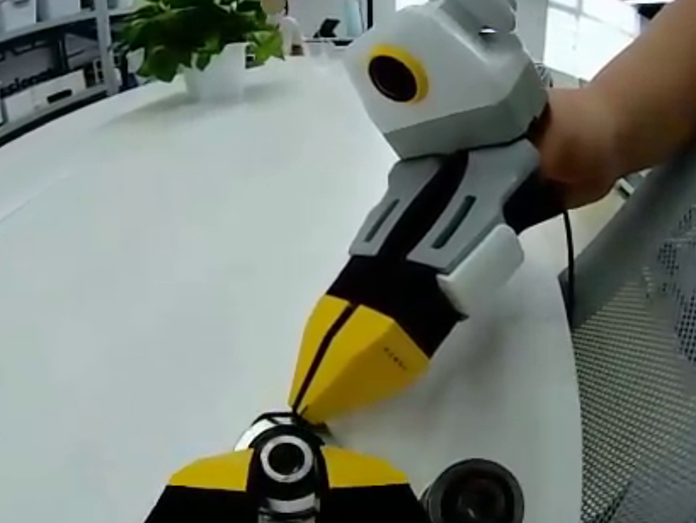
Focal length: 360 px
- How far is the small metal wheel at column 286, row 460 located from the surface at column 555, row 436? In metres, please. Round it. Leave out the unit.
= 0.14
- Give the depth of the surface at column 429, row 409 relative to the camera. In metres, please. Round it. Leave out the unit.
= 0.16
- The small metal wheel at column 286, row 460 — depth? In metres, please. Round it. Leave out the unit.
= 0.12
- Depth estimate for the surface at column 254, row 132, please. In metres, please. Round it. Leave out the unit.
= 0.49
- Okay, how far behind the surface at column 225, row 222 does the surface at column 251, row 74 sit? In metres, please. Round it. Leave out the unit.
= 0.77
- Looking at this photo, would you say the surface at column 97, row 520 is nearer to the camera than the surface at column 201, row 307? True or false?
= true
